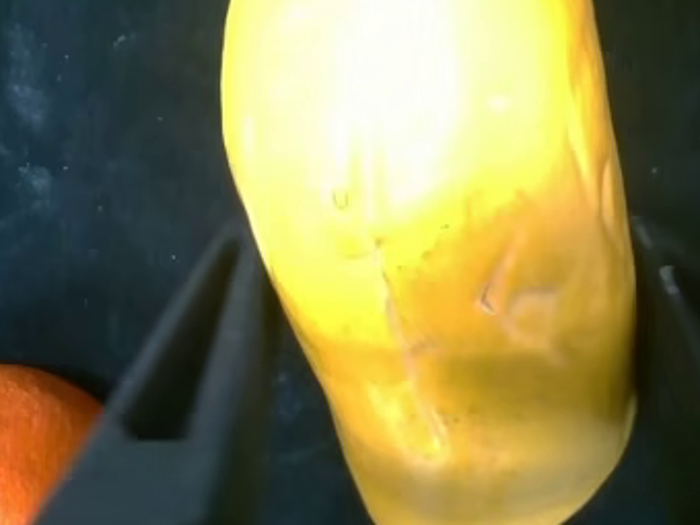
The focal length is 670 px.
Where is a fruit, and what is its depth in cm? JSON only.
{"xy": [423, 196], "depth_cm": 8.9}
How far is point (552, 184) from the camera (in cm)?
9.1
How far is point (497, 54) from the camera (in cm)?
8.6
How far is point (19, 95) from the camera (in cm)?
12.5
